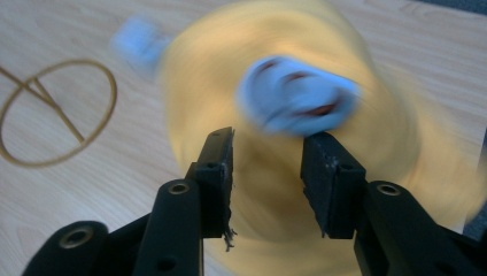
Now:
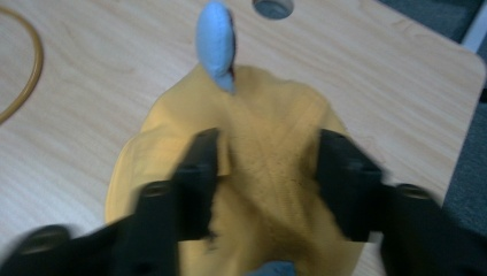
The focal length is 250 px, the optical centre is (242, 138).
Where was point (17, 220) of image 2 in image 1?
[112, 207]
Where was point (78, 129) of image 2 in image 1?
[146, 136]
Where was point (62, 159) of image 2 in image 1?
[137, 159]
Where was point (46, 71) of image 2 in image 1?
[119, 98]
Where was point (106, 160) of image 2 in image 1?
[169, 156]
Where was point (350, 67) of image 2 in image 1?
[364, 52]
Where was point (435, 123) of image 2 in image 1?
[458, 86]
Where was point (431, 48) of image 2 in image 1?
[442, 22]
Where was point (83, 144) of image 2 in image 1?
[151, 146]
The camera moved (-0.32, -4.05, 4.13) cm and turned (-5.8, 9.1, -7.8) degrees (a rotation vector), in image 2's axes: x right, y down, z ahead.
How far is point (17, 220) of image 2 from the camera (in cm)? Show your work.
In image 1: (112, 207)
Lens distortion: small
Corrected for the turn = (112, 207) rotated by (5.8, -9.1, 7.8) degrees = (52, 164)
Disparity in y = 164 - 220 = -56 px
Pixels from centre = 164 - 138 = 26 px
Depth = (focal length * move down - pixels from centre * move ahead) / disparity = (250 * (-4.05) - 26 * 4.13) / (-56) = (-1012.5 - 107.38) / (-56) = -1119.88 / (-56) = 20.0 cm
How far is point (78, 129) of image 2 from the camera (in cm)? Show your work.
In image 1: (146, 136)
Lens distortion: small
Corrected for the turn = (146, 136) rotated by (5.8, -9.1, 7.8) degrees = (99, 92)
Disparity in y = 92 - 129 = -37 px
Pixels from centre = 92 - 138 = -46 px
Depth = (focal length * move down - pixels from centre * move ahead) / disparity = (250 * (-4.05) - (-46) * 4.13) / (-37) = (-1012.5 - (-189.98)) / (-37) = -822.52 / (-37) = 22.2 cm
